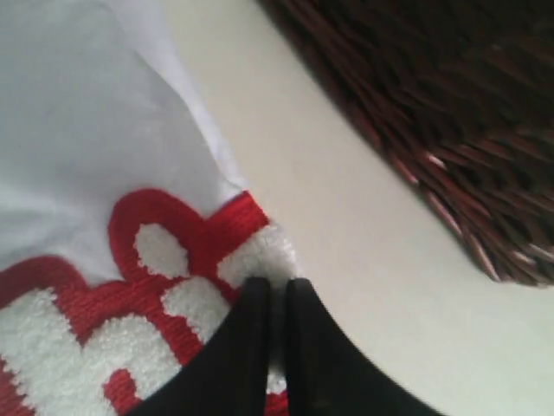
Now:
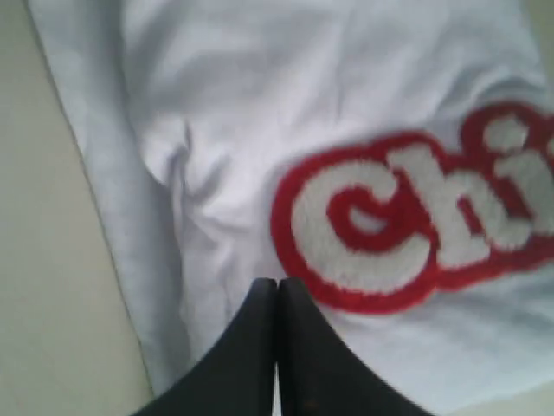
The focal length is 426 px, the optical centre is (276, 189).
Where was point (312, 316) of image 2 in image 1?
on the gripper
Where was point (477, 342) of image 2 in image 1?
out of view
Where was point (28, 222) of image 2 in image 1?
out of view
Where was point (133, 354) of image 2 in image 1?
out of view
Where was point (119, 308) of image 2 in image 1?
out of view
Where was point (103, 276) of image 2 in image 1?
out of view
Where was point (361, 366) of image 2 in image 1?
on the gripper
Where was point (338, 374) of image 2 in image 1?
on the gripper
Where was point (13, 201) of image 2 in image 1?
out of view
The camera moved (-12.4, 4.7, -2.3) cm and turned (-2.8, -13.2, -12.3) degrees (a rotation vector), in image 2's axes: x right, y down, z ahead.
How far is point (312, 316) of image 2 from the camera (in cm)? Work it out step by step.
Same point in image 1: it moves with the camera, so can't triangulate
Depth ~ 9.3 cm
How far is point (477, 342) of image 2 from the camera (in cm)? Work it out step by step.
Same point in image 1: out of view, so can't triangulate
Depth ~ 22.5 cm
